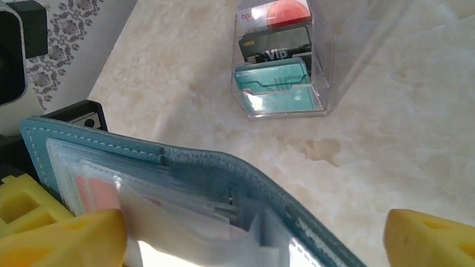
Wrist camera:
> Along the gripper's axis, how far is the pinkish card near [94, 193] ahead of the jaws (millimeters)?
9 millimeters
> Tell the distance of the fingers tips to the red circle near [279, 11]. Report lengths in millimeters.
281 millimeters
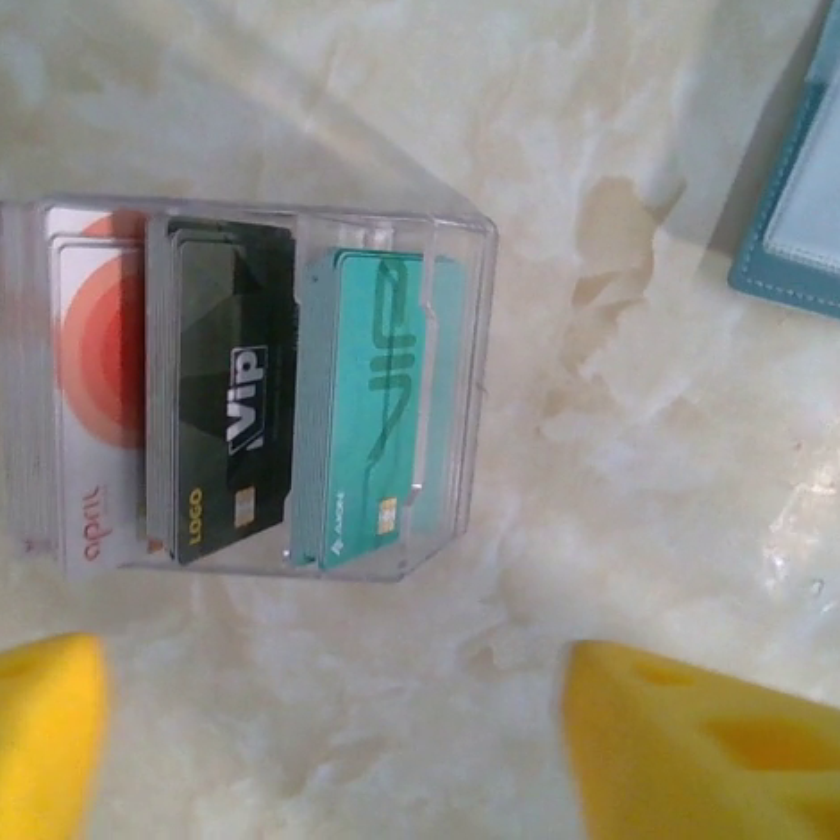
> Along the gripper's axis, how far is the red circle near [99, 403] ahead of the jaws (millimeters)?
93 millimeters
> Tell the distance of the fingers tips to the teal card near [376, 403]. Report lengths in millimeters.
109 millimeters
